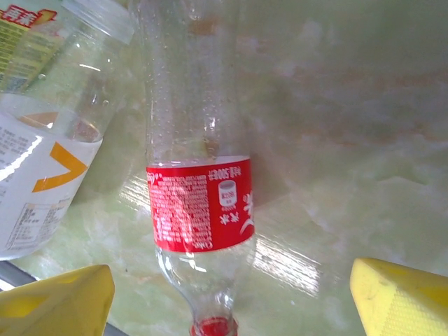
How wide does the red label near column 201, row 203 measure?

roughly 5.6 centimetres

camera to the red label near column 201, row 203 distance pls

About 13.8 centimetres from the camera.

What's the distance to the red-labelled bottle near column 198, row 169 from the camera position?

Approximately 13.6 centimetres.

